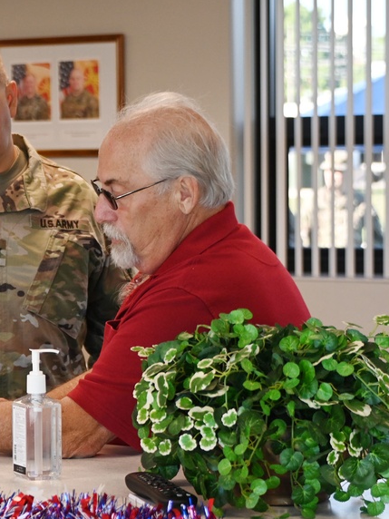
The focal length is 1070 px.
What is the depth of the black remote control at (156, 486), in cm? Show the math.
Opposite edges: (130, 472), (195, 505)
Physical span parallel to the image plane ≈ 11.0 cm
Apparent span = √((195 - 130)² + (505 - 472)²) = 73 px
Depth = focal length × physical span / apparent span = 1070 × 11.0 / 73 = 161.2 cm
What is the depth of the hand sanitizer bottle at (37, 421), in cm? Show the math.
Opposite edges: (34, 349), (37, 479)
Physical span parallel to the image plane ≈ 22.6 cm
Apparent span = √((37 - 34)² + (479 - 349)²) = 130 px
Depth = focal length × physical span / apparent span = 1070 × 22.6 / 130 = 186.0 cm
